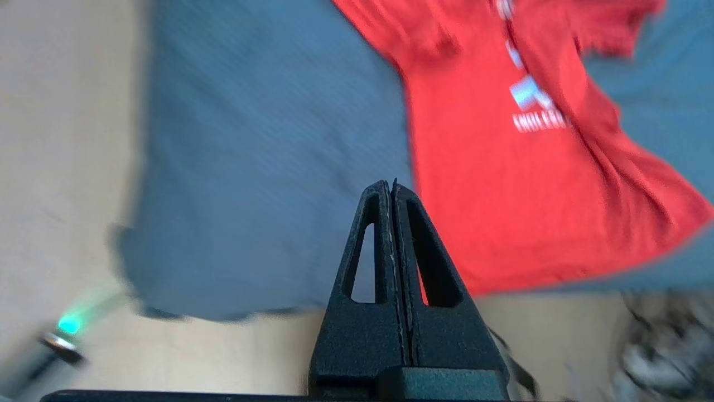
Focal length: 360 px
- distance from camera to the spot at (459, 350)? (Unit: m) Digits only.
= 0.073
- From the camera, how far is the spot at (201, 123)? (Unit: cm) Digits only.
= 35.8
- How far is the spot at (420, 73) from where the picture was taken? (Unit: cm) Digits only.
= 41.0
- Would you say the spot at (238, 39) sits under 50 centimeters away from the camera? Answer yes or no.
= Yes
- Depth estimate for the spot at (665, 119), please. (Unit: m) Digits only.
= 0.507
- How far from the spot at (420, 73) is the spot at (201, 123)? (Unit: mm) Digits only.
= 241
